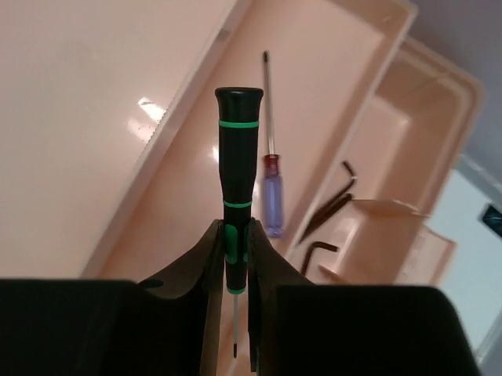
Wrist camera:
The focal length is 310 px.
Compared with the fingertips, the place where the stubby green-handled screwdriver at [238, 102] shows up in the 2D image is higher.
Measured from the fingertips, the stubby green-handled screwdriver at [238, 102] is 2.4 in away.
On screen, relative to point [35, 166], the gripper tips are lower.
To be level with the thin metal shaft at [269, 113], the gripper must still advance 5.4 in.
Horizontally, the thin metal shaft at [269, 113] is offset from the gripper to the right.
